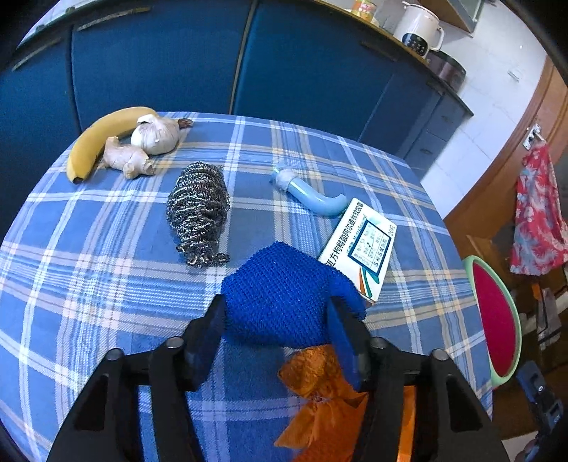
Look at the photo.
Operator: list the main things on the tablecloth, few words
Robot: banana, ginger-like pieces, dark metallic mesh item, light blue curved item, white box, blue cloth, orange fabric
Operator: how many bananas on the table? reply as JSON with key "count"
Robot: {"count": 1}
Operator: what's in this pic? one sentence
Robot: A black gripper reaches over a kitchen table with a blue plaid tablecloth, holding or hovering at a blue textured cloth among assorted food and household items.
Operator: From where the camera stands, is the spot at pixel (141, 362) or the spot at pixel (400, 309) closer?
Robot: The spot at pixel (141, 362).
